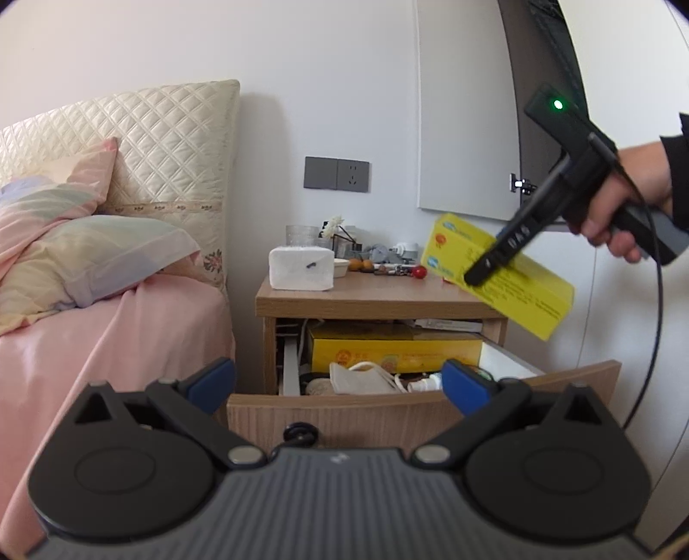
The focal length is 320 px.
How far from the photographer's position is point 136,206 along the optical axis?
59.7 cm

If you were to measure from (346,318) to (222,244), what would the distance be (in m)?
0.432

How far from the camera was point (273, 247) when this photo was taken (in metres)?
0.808

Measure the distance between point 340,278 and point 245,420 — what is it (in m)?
0.406

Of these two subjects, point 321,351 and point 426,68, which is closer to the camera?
point 321,351

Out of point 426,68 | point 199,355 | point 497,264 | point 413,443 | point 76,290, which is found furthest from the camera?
point 426,68

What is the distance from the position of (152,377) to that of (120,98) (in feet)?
2.486

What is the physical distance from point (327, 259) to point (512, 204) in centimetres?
73.2

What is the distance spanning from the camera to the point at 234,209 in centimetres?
77.5

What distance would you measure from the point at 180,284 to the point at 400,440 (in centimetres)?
47.0

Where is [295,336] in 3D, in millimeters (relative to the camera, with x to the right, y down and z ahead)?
(-68, 70, 448)

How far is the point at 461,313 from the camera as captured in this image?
42.6 centimetres

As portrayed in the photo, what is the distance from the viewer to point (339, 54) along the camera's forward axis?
0.743m

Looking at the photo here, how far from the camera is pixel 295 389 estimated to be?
306 millimetres

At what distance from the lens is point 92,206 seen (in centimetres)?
48.7

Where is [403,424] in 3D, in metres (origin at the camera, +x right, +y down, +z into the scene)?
(0.042, 0.096, 0.205)

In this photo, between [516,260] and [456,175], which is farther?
[456,175]

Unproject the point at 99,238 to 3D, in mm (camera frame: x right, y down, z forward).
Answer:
(-333, -66, 340)

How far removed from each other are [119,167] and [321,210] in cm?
53.6

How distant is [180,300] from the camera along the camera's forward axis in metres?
0.454

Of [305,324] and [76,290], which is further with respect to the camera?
[305,324]

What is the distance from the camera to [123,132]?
1.875 ft

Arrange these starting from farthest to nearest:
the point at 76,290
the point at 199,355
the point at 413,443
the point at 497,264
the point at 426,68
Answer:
the point at 426,68, the point at 199,355, the point at 76,290, the point at 497,264, the point at 413,443
